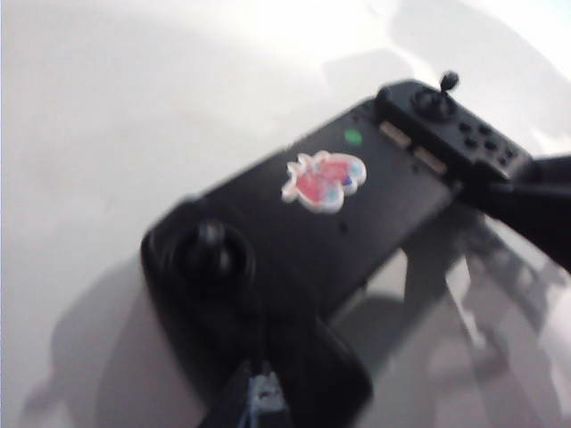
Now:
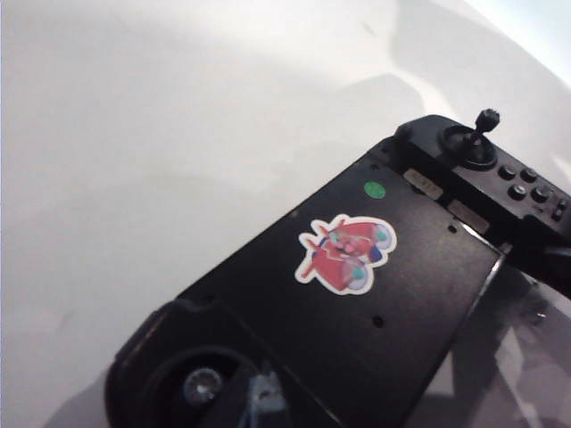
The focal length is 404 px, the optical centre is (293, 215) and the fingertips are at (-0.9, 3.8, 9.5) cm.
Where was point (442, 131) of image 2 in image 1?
[414, 91]
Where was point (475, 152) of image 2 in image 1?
[440, 108]
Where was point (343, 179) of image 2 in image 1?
[327, 126]
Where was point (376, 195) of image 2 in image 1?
[353, 140]
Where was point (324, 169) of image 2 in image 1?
[315, 120]
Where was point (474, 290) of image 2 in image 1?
[421, 211]
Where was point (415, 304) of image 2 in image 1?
[374, 218]
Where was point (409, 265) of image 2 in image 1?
[374, 191]
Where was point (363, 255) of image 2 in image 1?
[337, 180]
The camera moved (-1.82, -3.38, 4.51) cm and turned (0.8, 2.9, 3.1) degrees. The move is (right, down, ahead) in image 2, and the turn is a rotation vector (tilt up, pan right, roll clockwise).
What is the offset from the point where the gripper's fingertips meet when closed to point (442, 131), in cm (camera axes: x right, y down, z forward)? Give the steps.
Same point in image 1: (414, 91)
Lens distortion: small
With the camera's turn undone = (414, 91) rotated by (-0.8, -2.9, -3.1) degrees = (385, 93)
Disparity in x = 385 - 442 = -57 px
Pixels from centre = 385 - 293 = 92 px
Depth = (focal length * move right - pixels from centre * move ahead) / disparity = (404 * (-1.82) - 92 * 4.51) / (-57) = (-735.28 - 414.92) / (-57) = -1150.2 / (-57) = 20.2 cm
Right of the camera = (x - centre x) * depth / focal length = (442 - 293) * 20.2 / 404 = 7.4 cm
Down from the camera = (y - centre y) * depth / focal length = (131 - 215) * 20.2 / 404 = -4.2 cm
From the fingertips = (right, down, depth) - fingertips = (7.4, -4.2, 20.2) - (-0.9, 3.8, 9.5) = (8.3, -8.0, 10.7) cm
Between the fingers? no
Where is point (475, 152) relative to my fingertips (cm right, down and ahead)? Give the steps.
Same point in image 1: (440, 108)
Lens distortion: small
With the camera's turn undone = (440, 108) rotated by (-0.8, -2.9, -3.1) degrees = (411, 109)
Disparity in x = 411 - 475 = -64 px
Pixels from centre = 411 - 293 = 118 px
Depth = (focal length * move right - pixels from centre * move ahead) / disparity = (404 * (-1.82) - 118 * 4.51) / (-64) = (-735.28 - 532.18) / (-64) = -1267.46 / (-64) = 19.8 cm
Right of the camera = (x - centre x) * depth / focal length = (475 - 293) * 19.8 / 404 = 8.9 cm
Down from the camera = (y - centre y) * depth / focal length = (152 - 215) * 19.8 / 404 = -3.1 cm
From the fingertips = (right, down, depth) - fingertips = (8.9, -3.1, 19.8) - (-0.9, 3.8, 9.5) = (9.8, -6.9, 10.3) cm
Between the fingers? no
